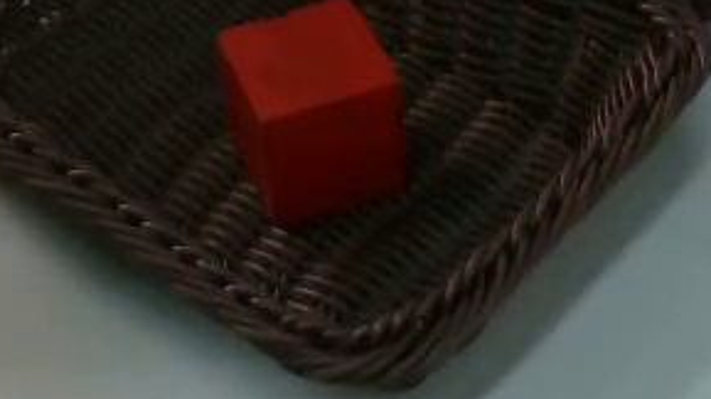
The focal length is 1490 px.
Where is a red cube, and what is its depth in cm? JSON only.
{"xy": [308, 72], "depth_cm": 48.5}
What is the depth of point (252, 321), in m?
0.415
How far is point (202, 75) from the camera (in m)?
0.564
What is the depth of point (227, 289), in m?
0.420
